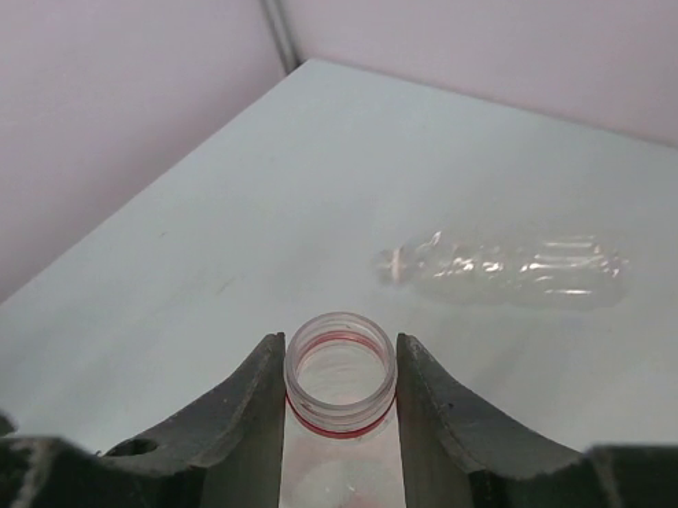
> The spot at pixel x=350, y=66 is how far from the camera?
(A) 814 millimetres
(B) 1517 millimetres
(A)
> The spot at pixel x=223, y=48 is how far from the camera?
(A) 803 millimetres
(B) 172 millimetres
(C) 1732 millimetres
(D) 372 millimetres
(A)
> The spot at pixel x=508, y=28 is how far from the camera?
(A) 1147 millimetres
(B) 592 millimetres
(B)
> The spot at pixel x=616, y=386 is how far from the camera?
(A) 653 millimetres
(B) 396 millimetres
(B)
